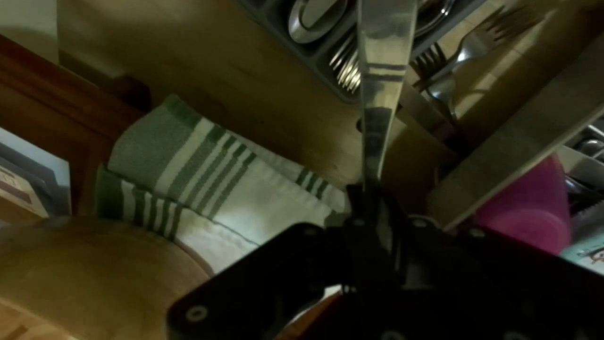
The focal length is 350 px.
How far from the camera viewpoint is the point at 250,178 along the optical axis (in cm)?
30.0

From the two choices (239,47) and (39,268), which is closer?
(39,268)

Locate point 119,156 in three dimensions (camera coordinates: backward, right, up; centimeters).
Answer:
(-29.0, -15.5, 1.2)

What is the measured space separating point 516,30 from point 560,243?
0.18 m

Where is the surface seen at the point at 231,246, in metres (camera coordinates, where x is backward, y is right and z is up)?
(-0.322, -0.068, -0.070)

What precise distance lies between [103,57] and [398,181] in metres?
0.40

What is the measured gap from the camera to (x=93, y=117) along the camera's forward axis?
0.30 m

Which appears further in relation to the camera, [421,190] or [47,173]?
[421,190]

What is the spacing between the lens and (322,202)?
310 millimetres

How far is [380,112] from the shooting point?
0.16 metres

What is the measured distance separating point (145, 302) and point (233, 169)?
120mm

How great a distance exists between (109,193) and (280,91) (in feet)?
0.68

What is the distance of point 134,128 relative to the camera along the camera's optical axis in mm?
286

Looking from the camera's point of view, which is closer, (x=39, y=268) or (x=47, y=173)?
(x=39, y=268)

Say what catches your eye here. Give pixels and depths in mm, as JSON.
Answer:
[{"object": "silver utensil", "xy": [384, 66], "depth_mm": 153}]

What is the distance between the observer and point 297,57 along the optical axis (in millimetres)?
325

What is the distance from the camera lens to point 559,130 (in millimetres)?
233

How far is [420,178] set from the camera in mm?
422
